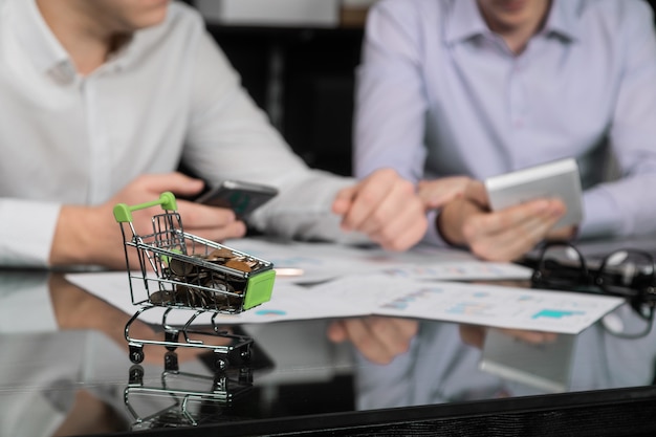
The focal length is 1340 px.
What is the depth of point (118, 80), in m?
1.462
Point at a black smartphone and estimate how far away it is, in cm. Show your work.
Pixel: (238, 196)
Opposite edges: (196, 199), (277, 194)
Size in the image = √((277 - 196)² + (199 - 194)²) = 81 px
True size ≈ 7.1 cm
Depth = focal length · true size / size in the image = 1340 · 7.1 / 81 = 117.5 cm
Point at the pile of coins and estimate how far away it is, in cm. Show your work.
Pixel: (206, 282)
Opposite edges: (150, 296), (260, 266)
Size in the image = √((260 - 150)² + (296 - 266)²) = 114 px
True size ≈ 7.3 cm
Depth = focal length · true size / size in the image = 1340 · 7.3 / 114 = 85.8 cm
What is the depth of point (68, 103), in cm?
141.7
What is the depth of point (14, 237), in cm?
120.7
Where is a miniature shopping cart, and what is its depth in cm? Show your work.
Pixel: (190, 282)
Opposite edges: (114, 206), (248, 357)
Size in the image = √((248 - 114)² + (357 - 206)²) = 202 px
True size ≈ 13.0 cm
Depth = focal length · true size / size in the image = 1340 · 13.0 / 202 = 86.2 cm
